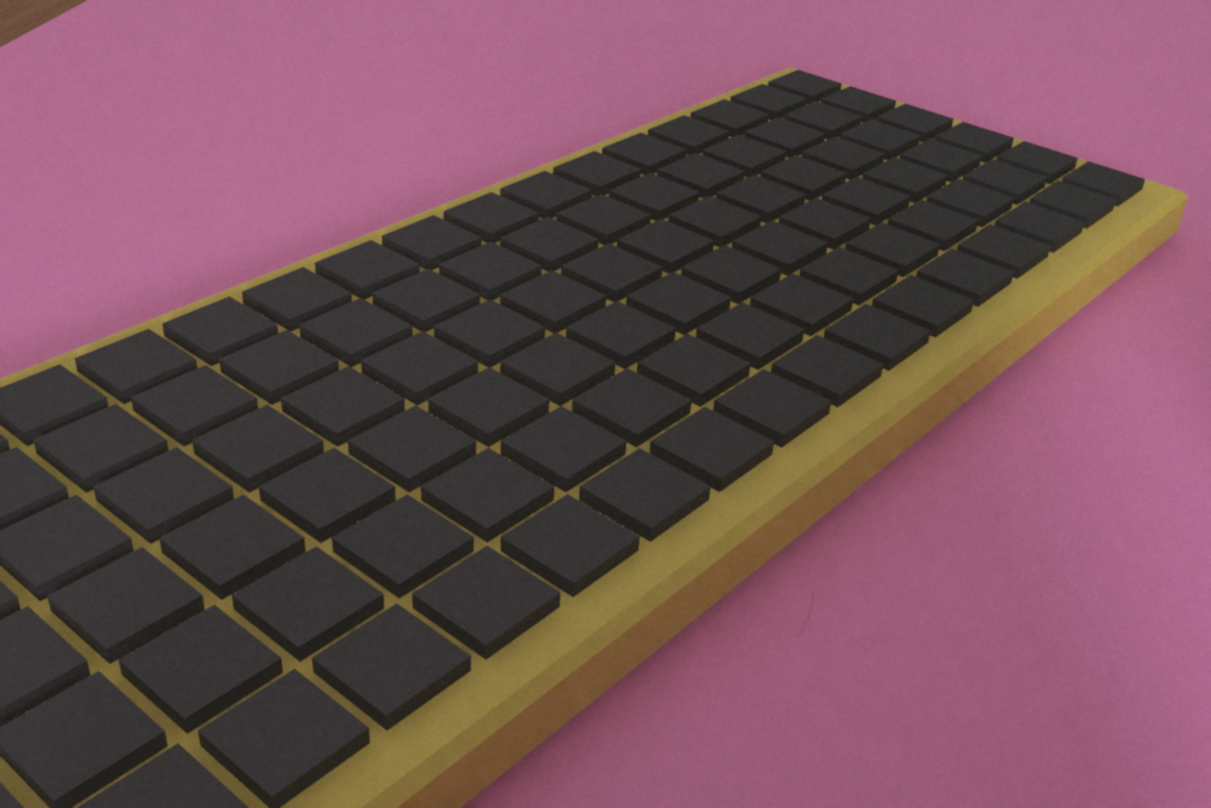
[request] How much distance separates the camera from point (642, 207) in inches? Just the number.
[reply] 12.7
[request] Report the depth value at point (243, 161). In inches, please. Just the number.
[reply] 14.6
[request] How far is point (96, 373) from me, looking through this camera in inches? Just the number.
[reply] 9.7
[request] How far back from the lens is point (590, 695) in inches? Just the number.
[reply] 8.0
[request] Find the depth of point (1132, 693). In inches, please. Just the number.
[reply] 8.4
